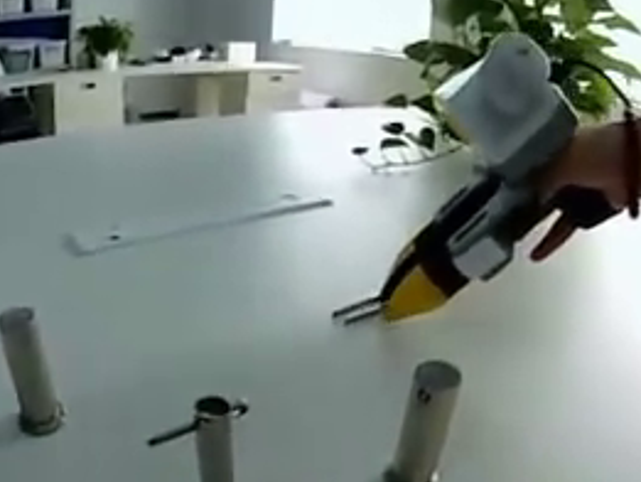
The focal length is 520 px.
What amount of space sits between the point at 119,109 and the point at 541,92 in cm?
295.3

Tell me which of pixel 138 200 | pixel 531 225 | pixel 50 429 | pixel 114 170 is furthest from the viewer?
pixel 114 170

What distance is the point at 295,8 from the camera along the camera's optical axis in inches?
166.34

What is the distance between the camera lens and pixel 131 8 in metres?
4.97

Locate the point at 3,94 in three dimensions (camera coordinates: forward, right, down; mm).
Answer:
(3333, -2381, -1171)

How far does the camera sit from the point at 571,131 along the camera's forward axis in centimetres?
28.6

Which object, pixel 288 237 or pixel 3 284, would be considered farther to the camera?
pixel 288 237

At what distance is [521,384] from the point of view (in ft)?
1.00

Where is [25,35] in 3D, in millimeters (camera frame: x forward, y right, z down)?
(4321, -2889, -2126)

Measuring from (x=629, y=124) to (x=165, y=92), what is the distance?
4.58m

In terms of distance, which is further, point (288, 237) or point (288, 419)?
point (288, 237)

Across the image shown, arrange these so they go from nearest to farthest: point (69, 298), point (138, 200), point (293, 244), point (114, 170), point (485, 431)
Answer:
point (485, 431)
point (69, 298)
point (293, 244)
point (138, 200)
point (114, 170)

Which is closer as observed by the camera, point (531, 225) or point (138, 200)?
point (531, 225)

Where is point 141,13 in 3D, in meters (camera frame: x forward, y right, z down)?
(5.056, -1.898, -2.514)

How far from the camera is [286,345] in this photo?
0.33m

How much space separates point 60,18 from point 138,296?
537.1cm

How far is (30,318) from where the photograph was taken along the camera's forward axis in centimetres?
21.4

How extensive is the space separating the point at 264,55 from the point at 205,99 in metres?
1.22

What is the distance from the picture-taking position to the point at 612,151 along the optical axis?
0.28 metres

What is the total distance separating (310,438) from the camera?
251mm

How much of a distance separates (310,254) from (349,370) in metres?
0.17

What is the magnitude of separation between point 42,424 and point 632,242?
68.2cm

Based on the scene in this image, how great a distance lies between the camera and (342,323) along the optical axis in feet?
1.18
